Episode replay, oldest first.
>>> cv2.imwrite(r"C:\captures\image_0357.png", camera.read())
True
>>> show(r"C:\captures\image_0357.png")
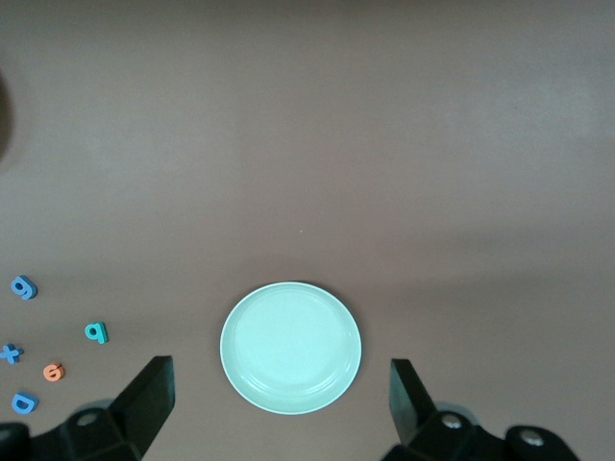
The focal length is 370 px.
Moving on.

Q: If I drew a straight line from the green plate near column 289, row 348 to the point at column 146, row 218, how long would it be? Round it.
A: Approximately 0.28m.
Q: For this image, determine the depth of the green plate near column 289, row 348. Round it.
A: Approximately 0.54m.
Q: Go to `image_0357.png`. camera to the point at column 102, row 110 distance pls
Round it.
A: Approximately 0.50m.
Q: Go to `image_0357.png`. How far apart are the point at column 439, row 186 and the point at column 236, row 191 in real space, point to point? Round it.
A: Approximately 0.28m.
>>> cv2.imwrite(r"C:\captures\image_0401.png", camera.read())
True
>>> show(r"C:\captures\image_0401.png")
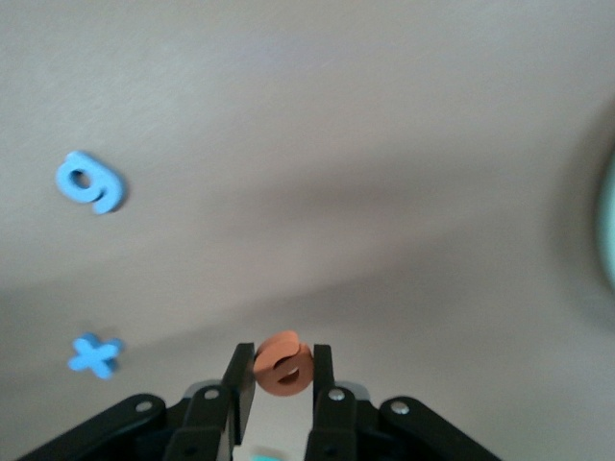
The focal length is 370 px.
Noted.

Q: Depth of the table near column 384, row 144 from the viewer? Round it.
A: Approximately 0.22m.
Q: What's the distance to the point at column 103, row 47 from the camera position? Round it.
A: Approximately 0.19m.
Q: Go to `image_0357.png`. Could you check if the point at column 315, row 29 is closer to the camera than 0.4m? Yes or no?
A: No.
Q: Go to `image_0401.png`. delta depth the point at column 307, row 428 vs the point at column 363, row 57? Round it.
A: Approximately 0.05m.
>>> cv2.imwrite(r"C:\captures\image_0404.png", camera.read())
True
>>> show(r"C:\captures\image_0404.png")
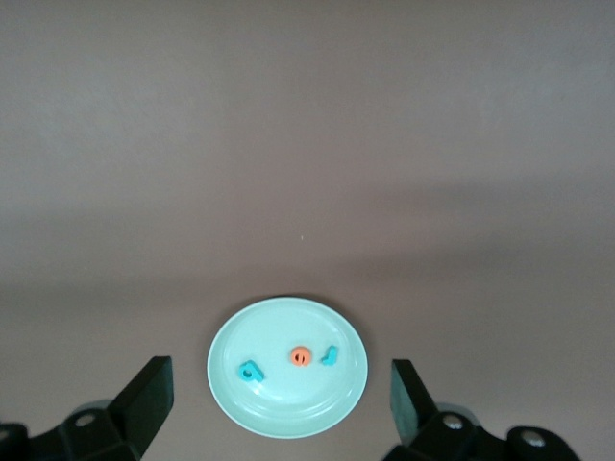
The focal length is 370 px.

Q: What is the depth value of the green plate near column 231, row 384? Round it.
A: Approximately 0.48m.
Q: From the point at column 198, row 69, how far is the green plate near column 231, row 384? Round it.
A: Approximately 0.39m.
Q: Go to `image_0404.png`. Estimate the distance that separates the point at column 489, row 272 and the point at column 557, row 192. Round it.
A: Approximately 0.12m.
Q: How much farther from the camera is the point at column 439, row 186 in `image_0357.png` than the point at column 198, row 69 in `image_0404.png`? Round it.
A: 0.11m.
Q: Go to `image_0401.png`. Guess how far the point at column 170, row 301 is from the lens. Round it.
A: Approximately 0.23m.
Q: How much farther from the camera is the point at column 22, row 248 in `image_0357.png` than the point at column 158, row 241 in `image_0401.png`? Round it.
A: 0.31m.
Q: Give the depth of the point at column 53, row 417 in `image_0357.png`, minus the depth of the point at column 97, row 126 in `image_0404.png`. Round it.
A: 0.16m.
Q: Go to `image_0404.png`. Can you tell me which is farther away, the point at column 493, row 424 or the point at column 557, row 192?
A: The point at column 493, row 424.
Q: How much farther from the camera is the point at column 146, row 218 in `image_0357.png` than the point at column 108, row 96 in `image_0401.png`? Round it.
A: 0.32m.
